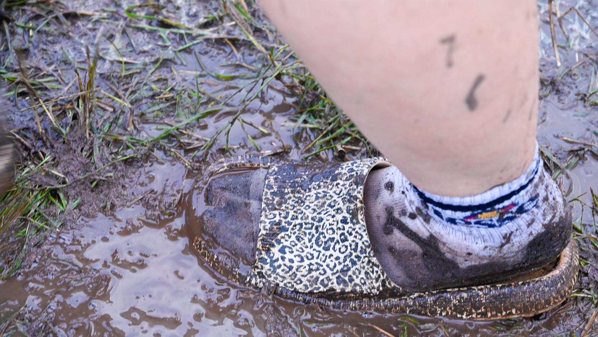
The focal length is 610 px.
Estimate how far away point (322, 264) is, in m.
0.422
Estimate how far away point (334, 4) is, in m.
0.268
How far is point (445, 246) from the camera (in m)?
0.383
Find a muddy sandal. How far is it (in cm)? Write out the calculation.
Position in the image: (336, 243)
Endpoints: (192, 201), (554, 306)
Apparent size = sqrt((554 - 192)^2 + (306 - 201)^2) = 377 px
True size ≈ 26.5 cm
Depth = focal length * true size / apparent size = 610 * 26.5 / 377 = 42.9 cm
